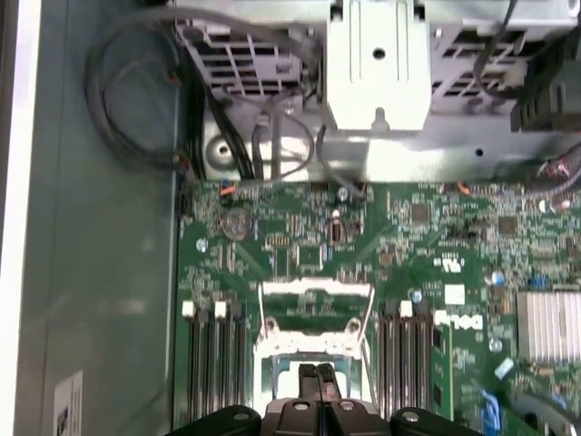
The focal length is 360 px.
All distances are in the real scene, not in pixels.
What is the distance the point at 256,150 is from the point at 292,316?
11.9 cm

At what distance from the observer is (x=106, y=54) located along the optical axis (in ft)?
0.472

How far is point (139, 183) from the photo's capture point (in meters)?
0.189

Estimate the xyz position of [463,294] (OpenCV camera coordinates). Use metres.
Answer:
(0.115, 0.047, 0.236)

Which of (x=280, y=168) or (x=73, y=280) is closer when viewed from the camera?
(x=73, y=280)

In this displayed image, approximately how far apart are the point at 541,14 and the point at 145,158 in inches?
7.93

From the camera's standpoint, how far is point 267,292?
238 mm

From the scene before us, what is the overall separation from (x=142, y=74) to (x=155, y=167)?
0.050 m

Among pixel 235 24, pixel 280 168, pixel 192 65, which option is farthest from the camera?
pixel 280 168

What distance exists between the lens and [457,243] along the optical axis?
0.784ft

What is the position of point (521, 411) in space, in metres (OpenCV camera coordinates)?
(0.132, 0.107, 0.202)

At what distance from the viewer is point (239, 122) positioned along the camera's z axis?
264 millimetres

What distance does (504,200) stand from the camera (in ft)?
0.787

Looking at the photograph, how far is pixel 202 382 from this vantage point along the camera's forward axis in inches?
9.18

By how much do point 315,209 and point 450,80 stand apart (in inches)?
4.68

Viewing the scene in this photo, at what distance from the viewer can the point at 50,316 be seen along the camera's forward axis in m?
0.121

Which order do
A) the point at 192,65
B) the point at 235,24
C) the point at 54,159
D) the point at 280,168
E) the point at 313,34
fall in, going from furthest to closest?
the point at 280,168, the point at 192,65, the point at 313,34, the point at 235,24, the point at 54,159

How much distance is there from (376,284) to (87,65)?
197 millimetres

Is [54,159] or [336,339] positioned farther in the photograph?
[336,339]

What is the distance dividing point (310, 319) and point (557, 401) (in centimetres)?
16.8

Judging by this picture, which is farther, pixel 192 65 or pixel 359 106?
pixel 192 65

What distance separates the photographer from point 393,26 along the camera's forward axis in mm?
167

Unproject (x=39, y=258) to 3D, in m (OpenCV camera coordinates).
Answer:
(-0.081, 0.011, 0.115)
